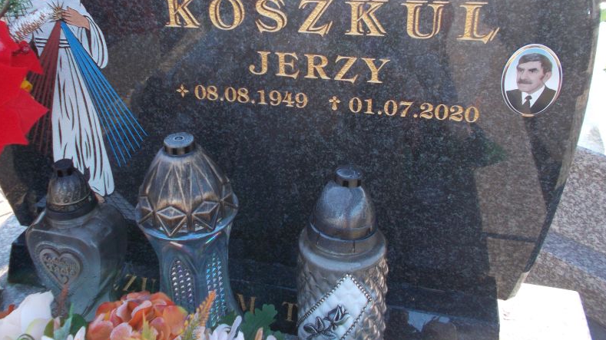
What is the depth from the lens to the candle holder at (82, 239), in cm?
81.8
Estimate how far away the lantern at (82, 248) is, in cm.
81.8
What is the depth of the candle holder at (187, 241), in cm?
74.4
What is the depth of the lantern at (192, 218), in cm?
74.4
